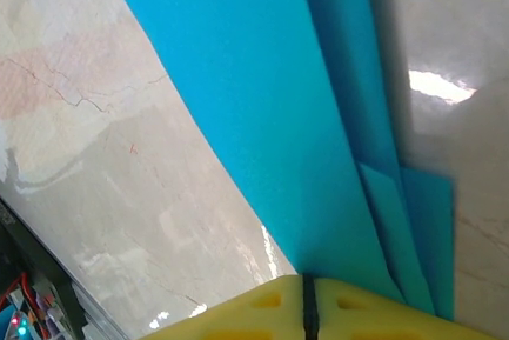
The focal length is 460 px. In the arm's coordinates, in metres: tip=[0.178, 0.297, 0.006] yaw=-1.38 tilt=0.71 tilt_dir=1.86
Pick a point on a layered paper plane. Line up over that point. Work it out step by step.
Layered paper plane: pixel (253, 42)
Going straight down, the gripper lands at: (319, 294)
Error right in the image ≈ -0.006 m
Error up in the image ≈ 0.054 m
Image right, in the arm's axes = (cos(yaw), sin(yaw)) = (cos(-1.38), sin(-1.38)) = (0.190, -0.982)
Image up, in the arm's axes = (-sin(yaw), cos(yaw)) = (0.982, 0.190)
Move = error right × image right + error up × image up = -0.006 × (0.190, -0.982) + 0.054 × (0.982, 0.190) = (0.052, 0.016) m
Target = tip + move = (0.178, 0.297) + (0.052, 0.016) = (0.230, 0.313) m
Distance to move = √(0.052² + 0.016²) = 0.054 m
Lined up to begin with (within 0.02 m)? 0.054 ≥ 0.02, so no
